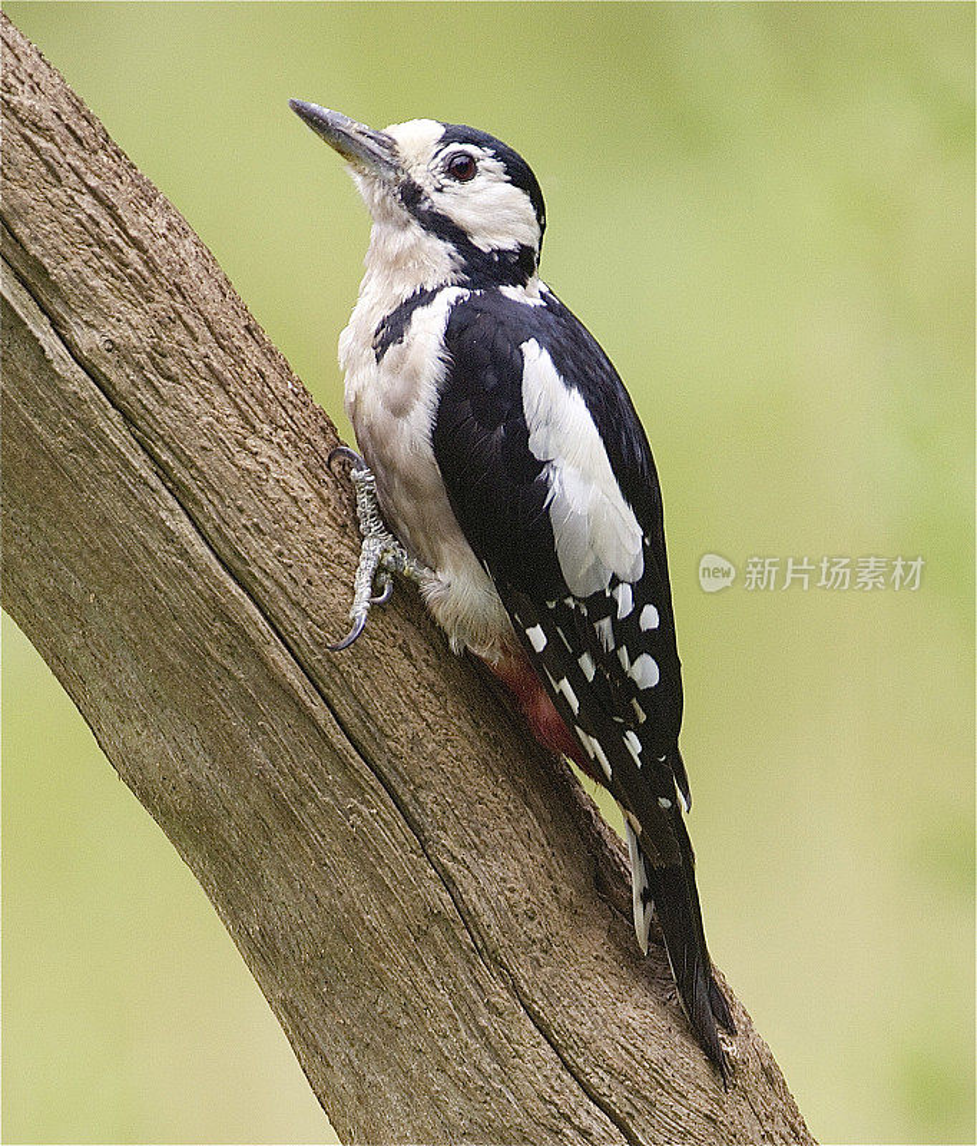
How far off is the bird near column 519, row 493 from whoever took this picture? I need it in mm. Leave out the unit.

366

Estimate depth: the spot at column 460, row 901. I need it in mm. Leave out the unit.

374

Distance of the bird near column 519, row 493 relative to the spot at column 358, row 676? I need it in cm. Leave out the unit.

5.0

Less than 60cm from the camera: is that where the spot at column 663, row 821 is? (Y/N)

Y.

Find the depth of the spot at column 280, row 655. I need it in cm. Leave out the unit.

36.1

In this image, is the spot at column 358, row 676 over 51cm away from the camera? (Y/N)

N.

